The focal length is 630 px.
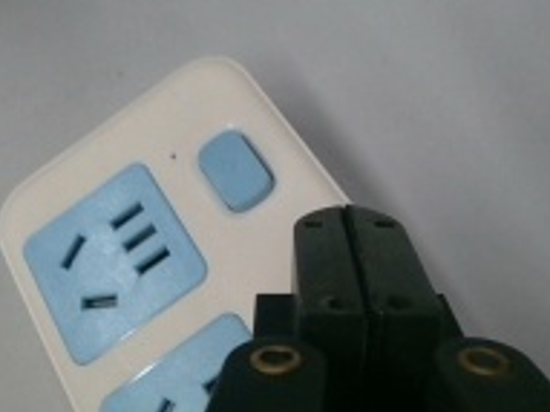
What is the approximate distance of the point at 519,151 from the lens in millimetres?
151

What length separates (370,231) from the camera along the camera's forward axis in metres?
0.09

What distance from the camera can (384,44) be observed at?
17.1 cm

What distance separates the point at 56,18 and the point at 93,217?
97mm

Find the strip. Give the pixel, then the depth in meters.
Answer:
[99, 260], 0.136 meters

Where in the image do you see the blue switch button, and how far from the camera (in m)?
(231,171), 0.134 m

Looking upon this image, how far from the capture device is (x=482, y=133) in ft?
0.51

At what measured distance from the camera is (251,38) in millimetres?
183

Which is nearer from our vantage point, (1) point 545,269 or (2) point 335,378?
(2) point 335,378

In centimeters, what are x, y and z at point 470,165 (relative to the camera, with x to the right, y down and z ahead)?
(4.8, -1.0, 15.3)

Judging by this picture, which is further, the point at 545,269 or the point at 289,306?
the point at 545,269

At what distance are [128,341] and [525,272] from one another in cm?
8.9

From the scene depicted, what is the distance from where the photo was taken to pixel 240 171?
133mm

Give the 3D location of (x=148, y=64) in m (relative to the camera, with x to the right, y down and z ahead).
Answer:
(-0.038, -0.043, 0.189)

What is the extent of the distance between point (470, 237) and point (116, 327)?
8.3 cm

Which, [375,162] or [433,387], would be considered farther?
[375,162]

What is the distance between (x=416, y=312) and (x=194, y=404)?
0.06 meters

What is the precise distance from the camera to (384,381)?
0.07m

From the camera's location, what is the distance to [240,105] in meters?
0.14
